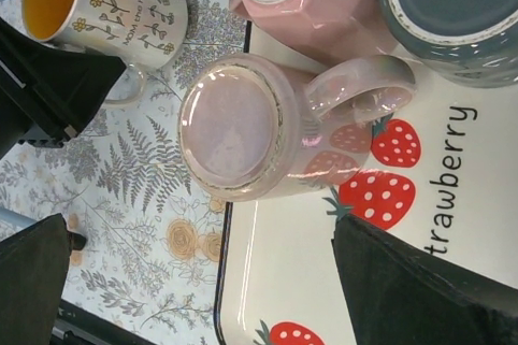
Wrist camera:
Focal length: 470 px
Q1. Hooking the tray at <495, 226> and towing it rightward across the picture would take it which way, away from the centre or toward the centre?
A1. Away from the centre.

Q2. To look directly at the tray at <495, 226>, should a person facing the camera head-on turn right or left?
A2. Left.

